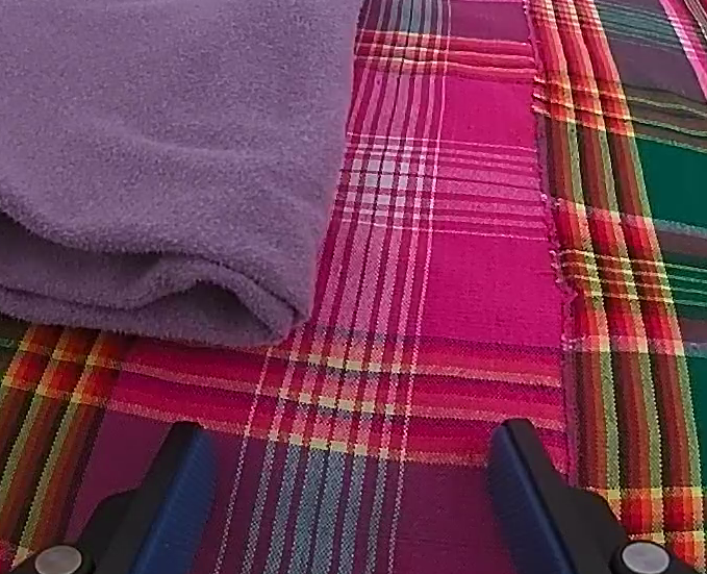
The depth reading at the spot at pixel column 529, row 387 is 0.136 m.
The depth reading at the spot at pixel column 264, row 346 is 0.141 m.
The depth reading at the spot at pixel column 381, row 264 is 0.157 m.
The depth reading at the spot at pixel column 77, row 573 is 0.075 m.
